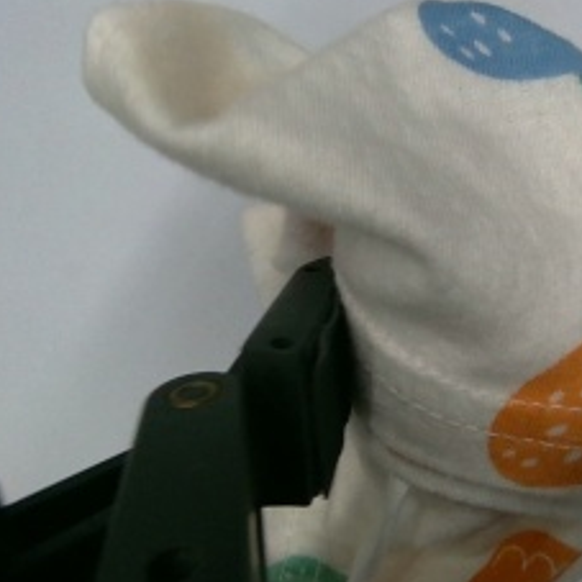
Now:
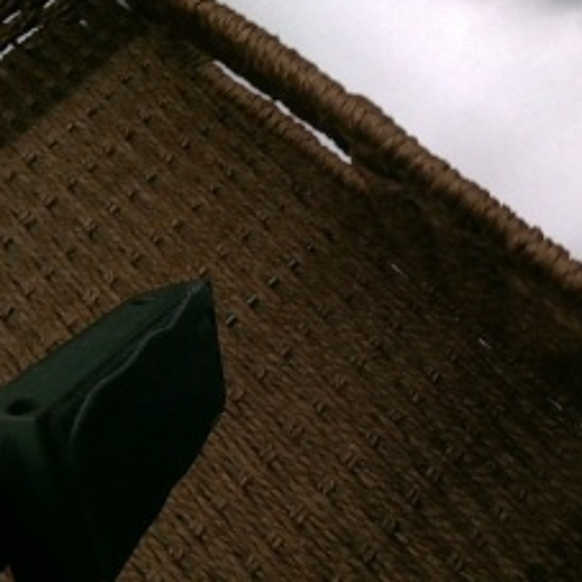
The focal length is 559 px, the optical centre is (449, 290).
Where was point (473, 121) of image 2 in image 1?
out of view
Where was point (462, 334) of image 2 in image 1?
out of view
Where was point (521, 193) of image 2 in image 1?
out of view
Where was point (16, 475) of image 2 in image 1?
on the gripper
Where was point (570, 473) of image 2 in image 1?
out of view
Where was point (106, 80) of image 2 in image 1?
out of view
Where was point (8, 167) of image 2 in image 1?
out of view
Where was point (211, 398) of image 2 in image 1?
on the gripper
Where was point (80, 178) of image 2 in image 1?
out of view
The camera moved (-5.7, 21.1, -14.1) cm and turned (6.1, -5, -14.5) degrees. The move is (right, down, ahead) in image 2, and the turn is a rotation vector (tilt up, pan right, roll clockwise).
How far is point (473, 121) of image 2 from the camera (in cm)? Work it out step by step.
In image 1: out of view, so can't triangulate
Depth ≈ 25.0 cm
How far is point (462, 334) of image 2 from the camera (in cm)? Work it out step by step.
In image 1: out of view, so can't triangulate
Depth ≈ 22.2 cm
